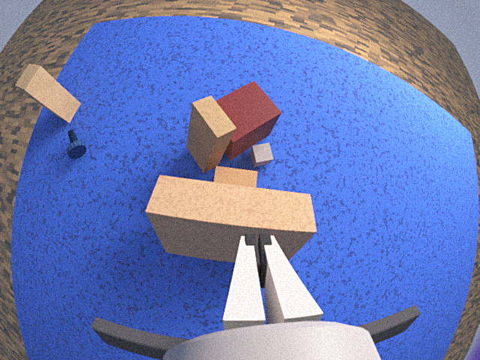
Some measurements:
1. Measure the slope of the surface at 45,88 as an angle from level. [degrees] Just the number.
90
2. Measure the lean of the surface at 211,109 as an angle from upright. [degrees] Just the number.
75
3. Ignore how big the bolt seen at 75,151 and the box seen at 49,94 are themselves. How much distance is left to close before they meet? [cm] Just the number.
4
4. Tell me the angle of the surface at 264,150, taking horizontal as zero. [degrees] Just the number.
0
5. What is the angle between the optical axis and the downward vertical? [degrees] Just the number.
11
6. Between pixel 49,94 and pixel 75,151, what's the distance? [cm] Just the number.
12
